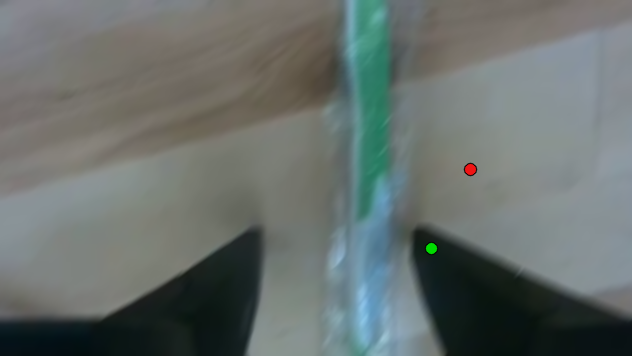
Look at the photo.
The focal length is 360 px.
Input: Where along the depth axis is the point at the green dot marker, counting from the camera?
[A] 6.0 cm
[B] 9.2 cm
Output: B
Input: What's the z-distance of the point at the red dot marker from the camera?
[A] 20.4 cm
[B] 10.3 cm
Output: B
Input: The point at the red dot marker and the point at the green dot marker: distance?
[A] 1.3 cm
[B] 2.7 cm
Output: B
